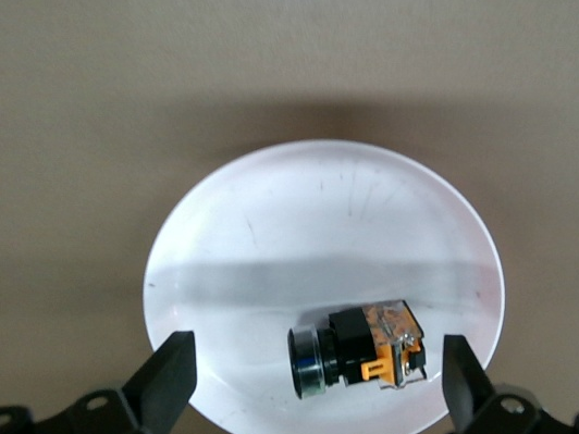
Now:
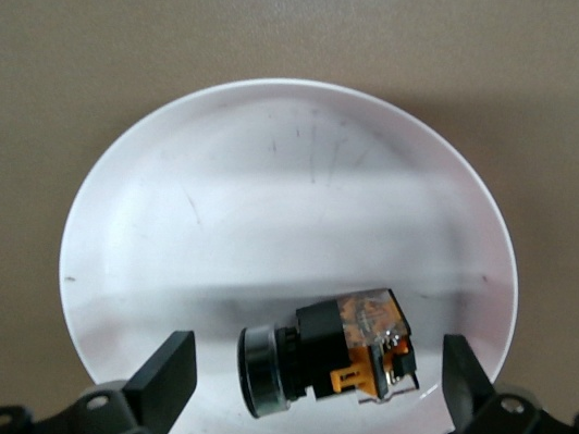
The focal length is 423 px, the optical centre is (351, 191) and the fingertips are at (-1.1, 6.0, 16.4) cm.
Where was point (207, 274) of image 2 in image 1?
[257, 283]
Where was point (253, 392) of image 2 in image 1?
[301, 377]
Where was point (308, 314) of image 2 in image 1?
[340, 319]
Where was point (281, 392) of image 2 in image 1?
[322, 378]
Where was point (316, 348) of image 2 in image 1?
[350, 345]
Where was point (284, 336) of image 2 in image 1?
[324, 335]
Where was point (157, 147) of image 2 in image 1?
[227, 183]
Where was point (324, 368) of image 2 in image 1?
[356, 361]
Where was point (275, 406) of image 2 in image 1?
[317, 389]
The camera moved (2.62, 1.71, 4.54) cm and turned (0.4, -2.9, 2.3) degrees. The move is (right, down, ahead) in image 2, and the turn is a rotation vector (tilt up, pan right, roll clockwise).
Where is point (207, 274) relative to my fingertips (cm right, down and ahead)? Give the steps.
Same point in image 1: (257, 283)
Lens distortion: small
Without the rotation = (257, 283) rotated by (-0.4, 2.9, -2.3) degrees = (283, 288)
Shift in x = 283 - 207 = 76 px
Pixels from centre = 283 - 351 = -68 px
Depth = (focal length * move right - pixels from centre * move ahead) / shift = (423 * 2.62 - (-68) * 4.54) / 76 = (1108.26 - (-308.72)) / 76 = 1416.98 / 76 = 18.6 cm
Right of the camera = (x - centre x) * depth / focal length = (207 - 351) * 18.6 / 423 = -6.3 cm
Down from the camera = (y - centre y) * depth / focal length = (274 - 191) * 18.6 / 423 = 3.6 cm
From the fingertips = (right, down, depth) - fingertips = (-6.3, 3.6, 18.6) - (-1.1, 6.0, 16.4) = (-5.2, -2.4, 2.2) cm
If I closed now, would that point be between the fingertips? no
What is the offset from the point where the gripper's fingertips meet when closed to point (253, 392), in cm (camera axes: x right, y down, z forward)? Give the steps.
Same point in image 1: (301, 377)
Lens distortion: small
Without the rotation = (301, 377) rotated by (-0.4, 2.9, -2.3) degrees = (330, 381)
Shift in x = 330 - 253 = 77 px
Pixels from centre = 330 - 351 = -21 px
Depth = (focal length * move right - pixels from centre * move ahead) / shift = (423 * 2.62 - (-21) * 4.54) / 77 = (1108.26 - (-95.34)) / 77 = 1203.6 / 77 = 15.6 cm
Right of the camera = (x - centre x) * depth / focal length = (253 - 351) * 15.6 / 423 = -3.6 cm
Down from the camera = (y - centre y) * depth / focal length = (392 - 191) * 15.6 / 423 = 7.4 cm
From the fingertips = (right, down, depth) - fingertips = (-3.6, 7.4, 15.6) - (-1.1, 6.0, 16.4) = (-2.5, 1.4, -0.8) cm
If I closed now, would that point be between the fingertips? maybe
